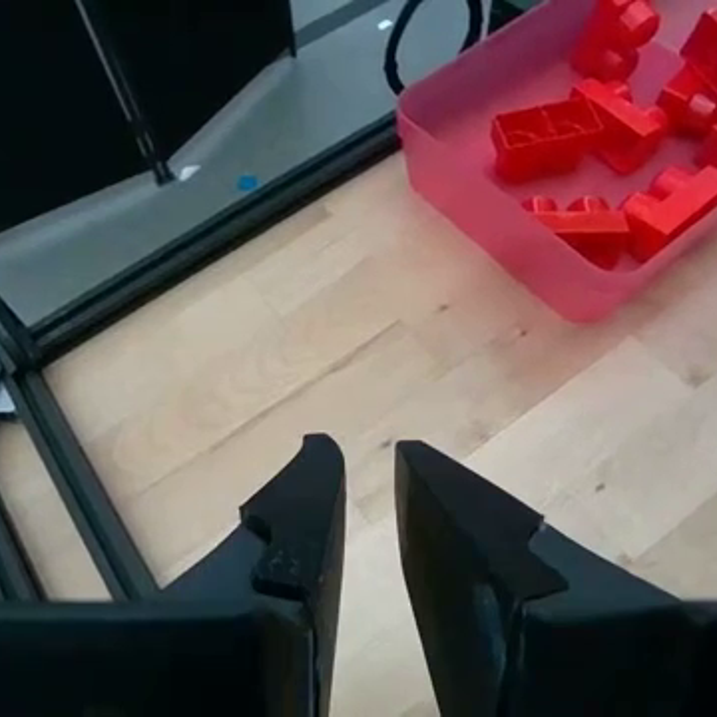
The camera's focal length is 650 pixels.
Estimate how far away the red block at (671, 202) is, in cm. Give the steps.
Real span ≈ 6.8 cm
Edges: (632, 233), (716, 168)
Apparent span = √((716 - 632)² + (233 - 168)²) = 106 px
Distance = focal length × real span / apparent span = 650 × 6.8 / 106 = 41.7 cm
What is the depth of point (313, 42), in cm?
206.8
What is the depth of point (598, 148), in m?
0.438
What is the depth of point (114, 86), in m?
1.592
